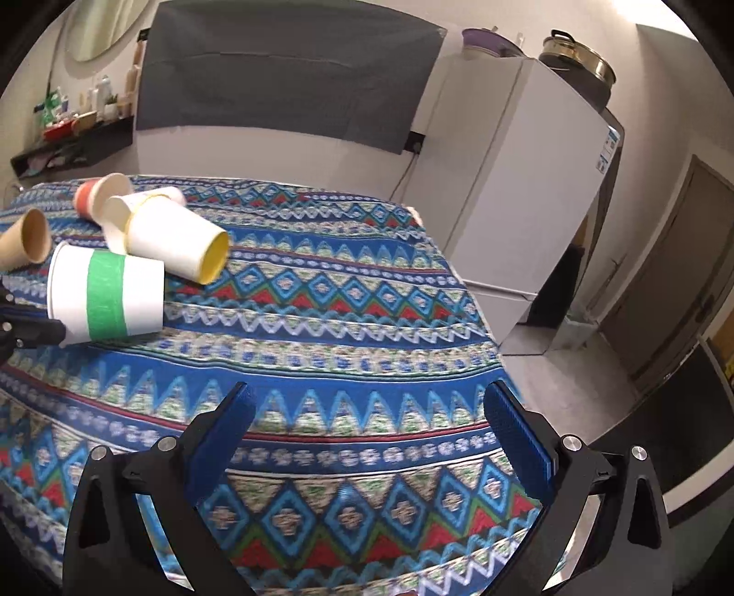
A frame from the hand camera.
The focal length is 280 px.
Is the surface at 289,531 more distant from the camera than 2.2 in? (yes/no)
Yes

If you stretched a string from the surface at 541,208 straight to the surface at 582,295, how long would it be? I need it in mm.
Approximately 1404 mm.

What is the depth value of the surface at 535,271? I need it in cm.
That's 86.5 cm.

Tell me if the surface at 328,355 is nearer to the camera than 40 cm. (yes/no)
Yes

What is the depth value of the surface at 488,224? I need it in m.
It's roughly 0.713 m from the lens.

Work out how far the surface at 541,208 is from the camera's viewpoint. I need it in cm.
The depth is 69.0 cm.

